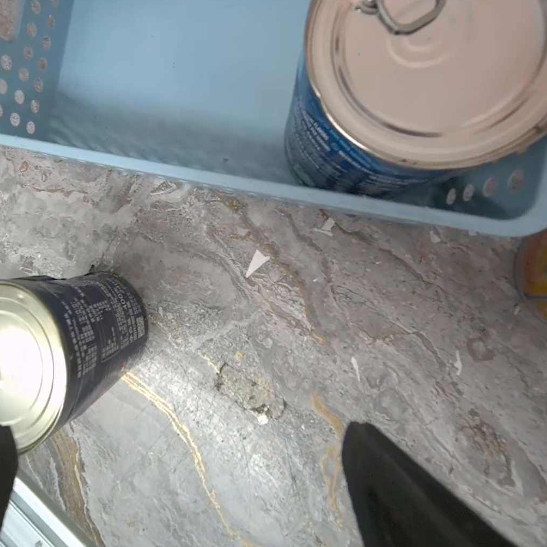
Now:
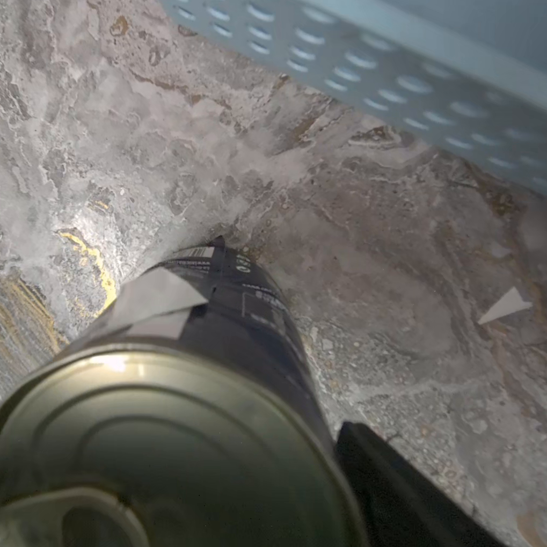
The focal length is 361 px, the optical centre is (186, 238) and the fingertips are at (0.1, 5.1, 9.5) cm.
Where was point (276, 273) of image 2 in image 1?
[131, 279]
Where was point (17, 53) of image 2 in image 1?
out of view
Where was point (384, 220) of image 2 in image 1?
[179, 231]
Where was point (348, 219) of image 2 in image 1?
[161, 236]
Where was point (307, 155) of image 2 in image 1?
[131, 207]
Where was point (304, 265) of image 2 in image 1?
[145, 270]
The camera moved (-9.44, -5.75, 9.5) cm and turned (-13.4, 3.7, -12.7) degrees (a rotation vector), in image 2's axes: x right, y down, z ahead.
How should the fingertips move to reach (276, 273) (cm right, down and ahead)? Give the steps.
Same point in image 1: (131, 279)
Lens distortion: small
With the camera's turn undone = (131, 279) rotated by (13.4, -3.7, 12.7) degrees = (108, 179)
Shift in x = 108 - 276 = -168 px
Pixels from centre = 108 - 186 = -78 px
Depth = (focal length · move right - pixels from centre · move ahead) / shift = (361 · (-9.44) - (-78) · 9.5) / (-168) = (-3407.84 - (-741)) / (-168) = -2666.84 / (-168) = 15.9 cm
Right of the camera = (x - centre x) · depth / focal length = (276 - 186) · 15.9 / 361 = 4.0 cm
Down from the camera = (y - centre y) · depth / focal length = (273 - 238) · 15.9 / 361 = 1.5 cm
Offset = (right, down, depth) - fingertips = (4.0, 1.5, 15.9) - (0.1, 5.1, 9.5) = (3.9, -3.6, 6.4) cm
Is that point where the fingertips would close? no
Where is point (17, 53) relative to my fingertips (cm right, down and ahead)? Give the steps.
Same point in image 1: out of view, so can't triangulate
Estimated depth ≈ 17.0 cm
Right of the camera ≈ -7.9 cm
Down from the camera ≈ -8.1 cm
Offset = (right, down, depth) - fingertips = (-7.9, -8.1, 17.0) - (0.1, 5.1, 9.5) = (-8.0, -13.2, 7.5) cm
Is that point where the fingertips would close? no
